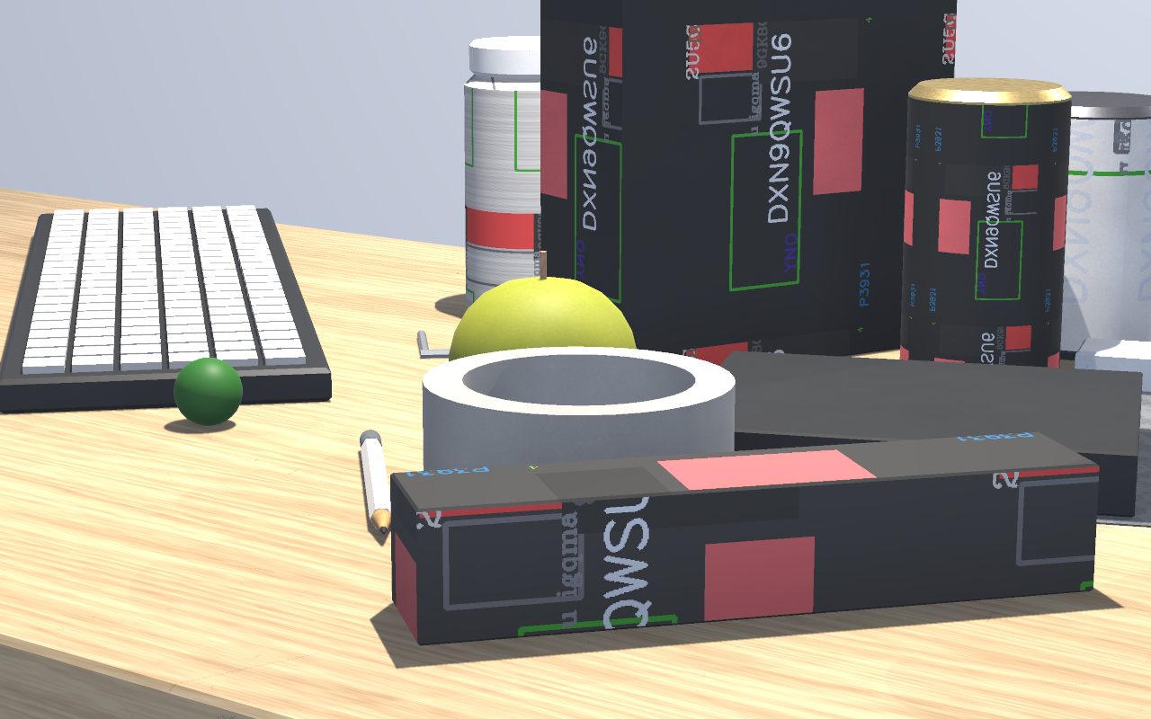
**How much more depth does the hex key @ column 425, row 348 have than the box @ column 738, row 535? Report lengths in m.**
0.358

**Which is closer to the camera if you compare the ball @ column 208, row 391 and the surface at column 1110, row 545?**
surface at column 1110, row 545

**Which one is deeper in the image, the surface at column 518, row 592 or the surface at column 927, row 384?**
surface at column 927, row 384

